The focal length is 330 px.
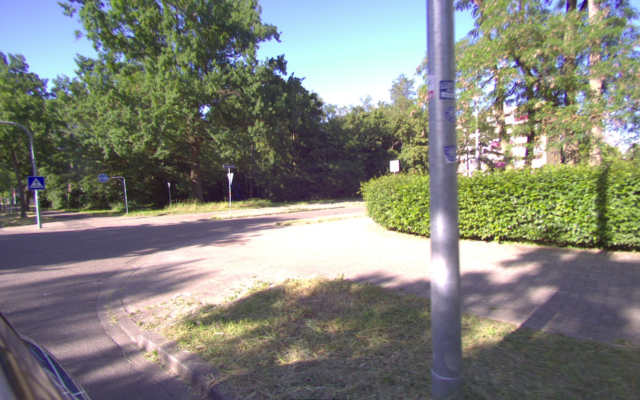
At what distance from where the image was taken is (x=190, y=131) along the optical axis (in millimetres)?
29913

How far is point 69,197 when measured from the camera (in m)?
45.8

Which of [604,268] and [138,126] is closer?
[604,268]

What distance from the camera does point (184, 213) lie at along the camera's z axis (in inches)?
964

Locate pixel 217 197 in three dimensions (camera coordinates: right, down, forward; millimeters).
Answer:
(-15437, -268, 52712)

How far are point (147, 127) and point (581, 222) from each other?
22589 millimetres

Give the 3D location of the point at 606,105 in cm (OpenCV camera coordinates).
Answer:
(818, -255, 933)

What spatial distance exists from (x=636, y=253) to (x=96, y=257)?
11.5 meters

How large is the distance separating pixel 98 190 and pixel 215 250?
37.9 m

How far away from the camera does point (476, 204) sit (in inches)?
276

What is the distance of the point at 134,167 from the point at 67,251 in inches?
901

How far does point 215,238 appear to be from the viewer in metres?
12.0

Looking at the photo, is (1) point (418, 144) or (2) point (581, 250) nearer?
(2) point (581, 250)

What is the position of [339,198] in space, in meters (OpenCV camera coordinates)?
(2.71, -0.09, 36.76)

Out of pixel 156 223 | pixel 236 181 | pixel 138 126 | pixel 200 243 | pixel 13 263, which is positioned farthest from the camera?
pixel 236 181

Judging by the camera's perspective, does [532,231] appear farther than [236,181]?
No

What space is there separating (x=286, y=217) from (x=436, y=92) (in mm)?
18307

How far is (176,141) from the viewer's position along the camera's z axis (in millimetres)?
27811

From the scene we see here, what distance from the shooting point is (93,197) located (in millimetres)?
38623

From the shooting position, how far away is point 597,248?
5769 mm

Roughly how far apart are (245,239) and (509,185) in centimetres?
740

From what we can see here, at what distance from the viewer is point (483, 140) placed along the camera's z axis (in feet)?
206

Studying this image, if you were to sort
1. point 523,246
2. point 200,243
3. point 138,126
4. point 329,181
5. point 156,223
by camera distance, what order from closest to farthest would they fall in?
point 523,246, point 200,243, point 156,223, point 138,126, point 329,181
